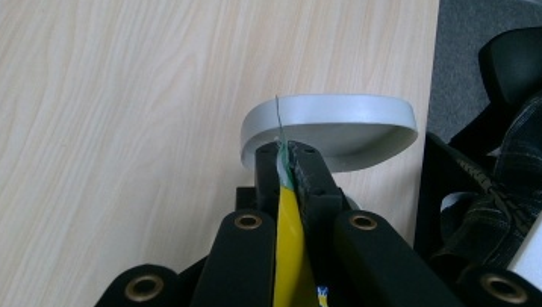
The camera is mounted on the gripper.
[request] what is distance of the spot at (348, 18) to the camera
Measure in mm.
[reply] Around 344 mm.
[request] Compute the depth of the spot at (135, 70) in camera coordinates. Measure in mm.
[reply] Around 301 mm.
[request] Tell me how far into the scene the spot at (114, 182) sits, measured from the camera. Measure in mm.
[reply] Around 275 mm.
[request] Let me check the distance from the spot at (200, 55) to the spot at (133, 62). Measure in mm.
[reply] Around 63 mm.
